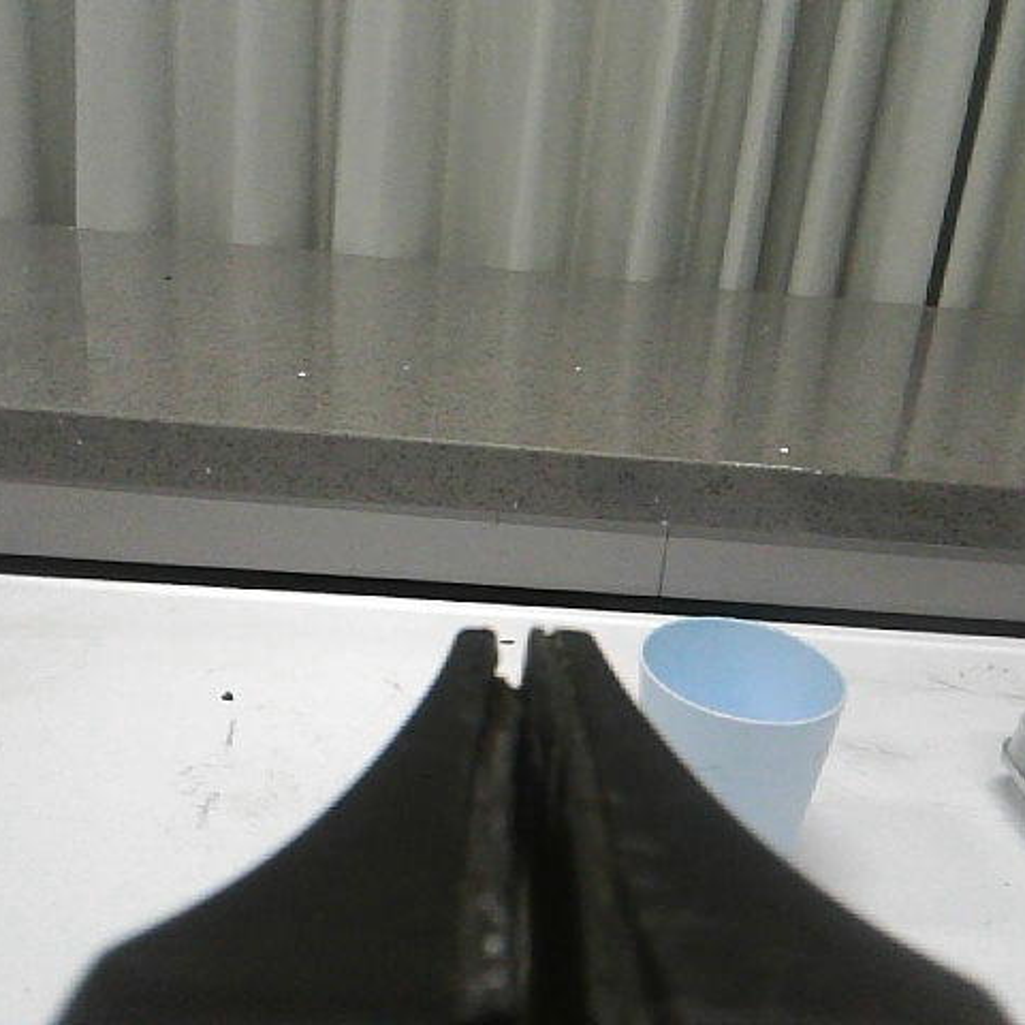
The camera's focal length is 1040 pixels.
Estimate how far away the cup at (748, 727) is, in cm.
36.4
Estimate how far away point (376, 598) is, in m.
0.593
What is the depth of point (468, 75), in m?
1.138
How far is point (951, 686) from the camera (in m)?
0.561
